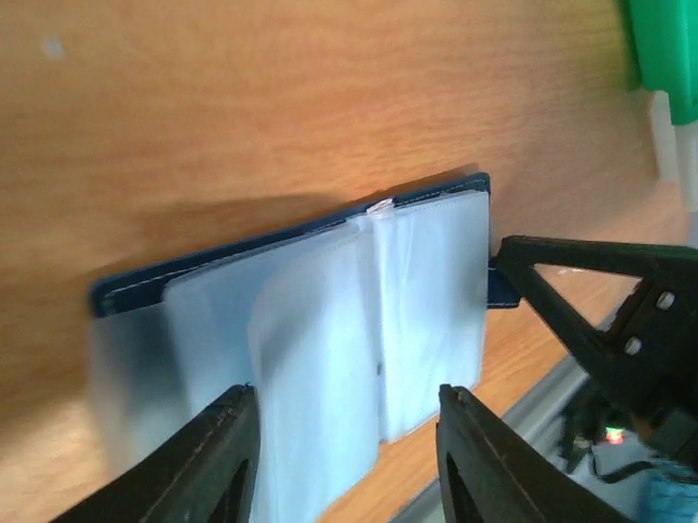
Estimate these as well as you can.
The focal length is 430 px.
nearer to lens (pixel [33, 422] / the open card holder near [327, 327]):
Pixel [33, 422].
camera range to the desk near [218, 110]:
10.8 centimeters.
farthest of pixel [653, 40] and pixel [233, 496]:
Pixel [653, 40].
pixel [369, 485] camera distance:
18.6 centimeters.
